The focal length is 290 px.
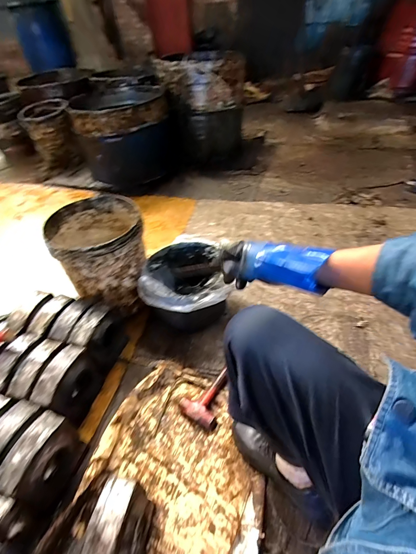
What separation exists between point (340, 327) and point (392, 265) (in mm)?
610

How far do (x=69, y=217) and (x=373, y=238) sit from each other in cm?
115.7

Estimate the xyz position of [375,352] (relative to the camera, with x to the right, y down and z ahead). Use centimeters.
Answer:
(50.5, 22.7, 87.2)

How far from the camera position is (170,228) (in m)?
1.379

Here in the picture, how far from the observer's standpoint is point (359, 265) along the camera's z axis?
42.5 centimetres

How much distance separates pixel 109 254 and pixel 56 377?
1.134ft

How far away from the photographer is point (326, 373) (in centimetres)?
39.4

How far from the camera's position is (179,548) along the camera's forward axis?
0.607 metres

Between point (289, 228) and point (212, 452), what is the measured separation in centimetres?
93.9

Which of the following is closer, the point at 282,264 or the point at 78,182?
the point at 282,264

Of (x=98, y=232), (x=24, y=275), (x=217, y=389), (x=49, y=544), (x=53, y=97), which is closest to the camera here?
(x=49, y=544)

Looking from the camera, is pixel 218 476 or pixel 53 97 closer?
pixel 218 476

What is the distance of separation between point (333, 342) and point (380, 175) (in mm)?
935

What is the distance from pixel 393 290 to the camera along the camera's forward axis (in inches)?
15.61

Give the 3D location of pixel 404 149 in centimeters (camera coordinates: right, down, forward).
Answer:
(95.9, -62.1, 141.1)

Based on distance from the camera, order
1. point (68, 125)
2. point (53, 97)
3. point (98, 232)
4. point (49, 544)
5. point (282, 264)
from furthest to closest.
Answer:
point (53, 97) → point (68, 125) → point (98, 232) → point (49, 544) → point (282, 264)

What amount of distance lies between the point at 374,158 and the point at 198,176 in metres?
0.898

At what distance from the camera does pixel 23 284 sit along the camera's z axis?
3.826 ft

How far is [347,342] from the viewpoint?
90.5 cm

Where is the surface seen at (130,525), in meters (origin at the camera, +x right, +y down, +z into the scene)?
(-0.142, 0.455, 0.530)

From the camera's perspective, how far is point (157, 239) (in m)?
1.314

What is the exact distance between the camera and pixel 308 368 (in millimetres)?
395

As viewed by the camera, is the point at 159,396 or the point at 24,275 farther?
the point at 24,275
